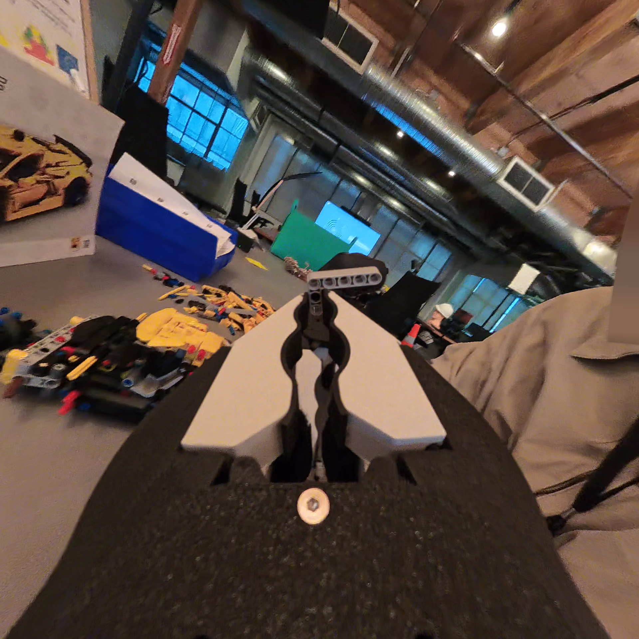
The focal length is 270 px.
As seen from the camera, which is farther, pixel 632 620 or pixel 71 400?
pixel 632 620

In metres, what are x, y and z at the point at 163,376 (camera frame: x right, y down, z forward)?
(-0.129, 0.047, 0.222)

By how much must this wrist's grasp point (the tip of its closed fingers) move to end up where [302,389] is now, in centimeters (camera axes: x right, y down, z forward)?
(-1.6, 7.7, 9.0)

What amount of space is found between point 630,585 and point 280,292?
30.72 inches

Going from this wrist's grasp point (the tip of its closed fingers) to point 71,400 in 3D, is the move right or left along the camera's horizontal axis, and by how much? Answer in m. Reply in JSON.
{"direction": "left", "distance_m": 0.166}

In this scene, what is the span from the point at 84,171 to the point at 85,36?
0.175 meters

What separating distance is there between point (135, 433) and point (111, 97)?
81.1 cm

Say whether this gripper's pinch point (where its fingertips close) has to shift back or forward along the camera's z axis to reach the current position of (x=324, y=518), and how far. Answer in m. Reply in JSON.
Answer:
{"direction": "back", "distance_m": 0.103}

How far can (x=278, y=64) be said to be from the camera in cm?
444.6

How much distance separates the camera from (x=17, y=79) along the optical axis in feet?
0.748

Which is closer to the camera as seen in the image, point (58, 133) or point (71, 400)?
point (71, 400)

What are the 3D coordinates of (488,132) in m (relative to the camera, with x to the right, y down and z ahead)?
(2.316, -2.567, 3.676)

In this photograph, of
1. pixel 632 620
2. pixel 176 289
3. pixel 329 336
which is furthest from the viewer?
pixel 176 289

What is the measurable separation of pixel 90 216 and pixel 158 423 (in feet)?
1.481

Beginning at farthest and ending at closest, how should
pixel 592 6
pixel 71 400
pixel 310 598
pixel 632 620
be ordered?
pixel 592 6, pixel 632 620, pixel 71 400, pixel 310 598

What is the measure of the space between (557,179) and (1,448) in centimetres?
516.5

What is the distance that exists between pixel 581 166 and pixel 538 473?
14.729 feet

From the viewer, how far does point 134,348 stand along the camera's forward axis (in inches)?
8.33

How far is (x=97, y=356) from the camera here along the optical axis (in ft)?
0.630

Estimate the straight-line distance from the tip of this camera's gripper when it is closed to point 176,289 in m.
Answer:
0.375

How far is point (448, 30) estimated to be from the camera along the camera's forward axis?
2837mm

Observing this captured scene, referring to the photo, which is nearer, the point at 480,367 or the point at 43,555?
the point at 43,555

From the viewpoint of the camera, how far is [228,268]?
2.422ft

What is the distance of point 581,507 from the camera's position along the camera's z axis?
0.270m

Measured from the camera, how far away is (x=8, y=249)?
279 millimetres

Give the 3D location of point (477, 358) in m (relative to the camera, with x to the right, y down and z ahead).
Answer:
(0.276, 0.068, 0.470)

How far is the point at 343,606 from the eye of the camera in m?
0.039
